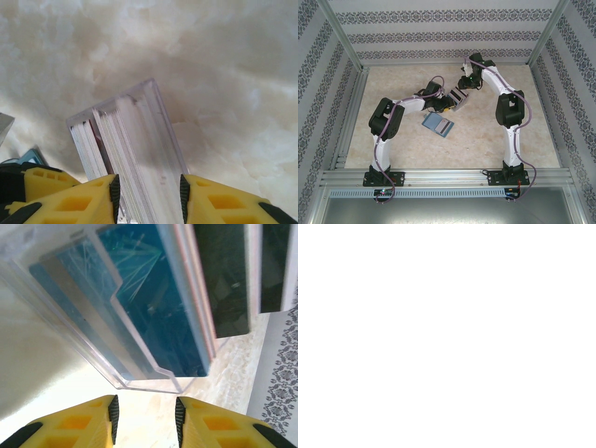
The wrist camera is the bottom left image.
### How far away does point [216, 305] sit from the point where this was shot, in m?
roughly 0.095 m

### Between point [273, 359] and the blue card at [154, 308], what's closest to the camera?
the blue card at [154, 308]

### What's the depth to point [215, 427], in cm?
roughly 7.0 cm

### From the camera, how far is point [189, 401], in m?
roughly 0.082 m

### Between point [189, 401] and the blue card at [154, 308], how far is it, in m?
roughly 0.044 m

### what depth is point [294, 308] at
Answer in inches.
roughly 19.4 in

